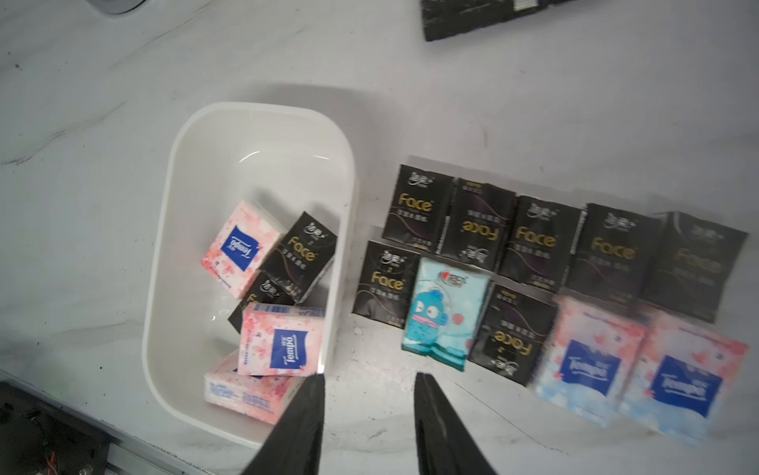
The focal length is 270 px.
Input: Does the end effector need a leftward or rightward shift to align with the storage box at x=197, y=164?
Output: Left.
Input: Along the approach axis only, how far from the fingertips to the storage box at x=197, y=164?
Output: 0.185 m.
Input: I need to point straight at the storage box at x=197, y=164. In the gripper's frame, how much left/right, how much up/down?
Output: 0.162 m to the left and 0.035 m up.
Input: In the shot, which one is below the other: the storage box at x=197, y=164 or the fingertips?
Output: The fingertips.
